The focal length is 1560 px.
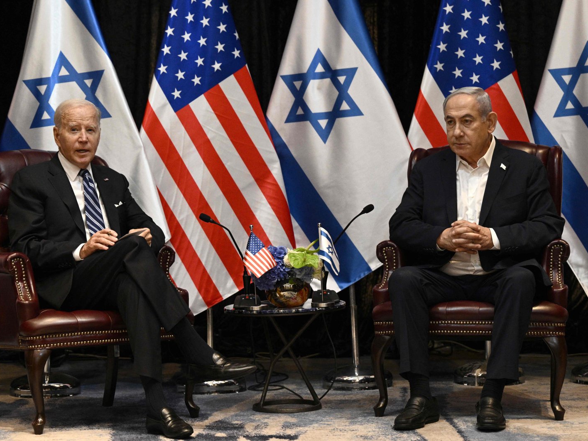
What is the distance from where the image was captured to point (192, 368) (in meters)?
6.63

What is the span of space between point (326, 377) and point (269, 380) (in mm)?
1543

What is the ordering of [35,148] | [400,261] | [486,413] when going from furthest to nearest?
[35,148] → [400,261] → [486,413]

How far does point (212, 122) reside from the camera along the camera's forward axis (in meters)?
8.82

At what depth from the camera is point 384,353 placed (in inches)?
270

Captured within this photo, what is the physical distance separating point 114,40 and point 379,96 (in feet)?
7.10

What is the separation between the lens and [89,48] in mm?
8944

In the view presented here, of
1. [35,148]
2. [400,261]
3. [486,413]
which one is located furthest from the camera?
[35,148]

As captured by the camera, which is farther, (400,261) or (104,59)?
(104,59)

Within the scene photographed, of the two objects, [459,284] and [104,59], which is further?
[104,59]

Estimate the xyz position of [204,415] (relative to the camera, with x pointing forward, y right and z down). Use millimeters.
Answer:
(6946, -396, 866)

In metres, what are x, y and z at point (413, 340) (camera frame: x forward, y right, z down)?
(6.45, 0.49, 0.50)

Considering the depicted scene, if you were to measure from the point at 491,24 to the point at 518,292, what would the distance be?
3003mm

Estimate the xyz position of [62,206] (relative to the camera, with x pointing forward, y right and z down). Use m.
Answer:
(7.19, -1.07, -0.06)

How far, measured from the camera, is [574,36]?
8723 mm

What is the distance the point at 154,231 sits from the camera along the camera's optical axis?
290 inches

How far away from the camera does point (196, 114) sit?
8.81 m

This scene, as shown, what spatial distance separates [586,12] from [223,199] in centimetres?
227

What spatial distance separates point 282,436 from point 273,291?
991 mm

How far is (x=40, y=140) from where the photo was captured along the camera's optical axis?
871 cm

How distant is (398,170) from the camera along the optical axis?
8.75 metres

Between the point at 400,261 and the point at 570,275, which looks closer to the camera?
the point at 400,261

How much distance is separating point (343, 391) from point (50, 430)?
2.10 m
